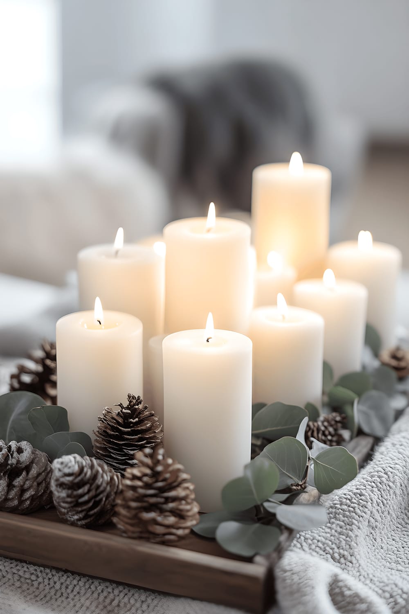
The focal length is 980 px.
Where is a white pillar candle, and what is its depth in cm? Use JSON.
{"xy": [207, 407], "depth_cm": 81.6}
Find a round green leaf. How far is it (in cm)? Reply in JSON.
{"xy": [247, 538], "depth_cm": 77.4}
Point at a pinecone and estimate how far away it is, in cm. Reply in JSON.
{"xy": [156, 499], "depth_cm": 76.7}
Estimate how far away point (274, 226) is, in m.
1.097
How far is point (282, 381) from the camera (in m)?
0.953
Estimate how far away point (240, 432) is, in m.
0.829
